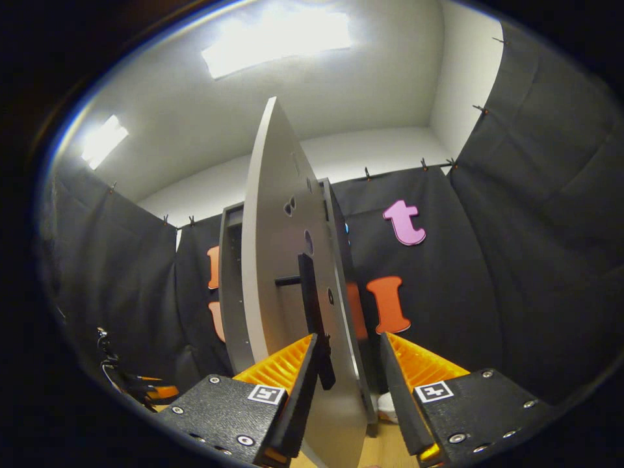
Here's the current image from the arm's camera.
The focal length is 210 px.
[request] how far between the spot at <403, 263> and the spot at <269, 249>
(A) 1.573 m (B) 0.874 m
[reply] B
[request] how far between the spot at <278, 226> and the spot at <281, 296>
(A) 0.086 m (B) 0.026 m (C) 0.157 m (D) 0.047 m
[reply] A
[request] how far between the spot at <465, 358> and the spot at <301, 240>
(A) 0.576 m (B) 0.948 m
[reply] B
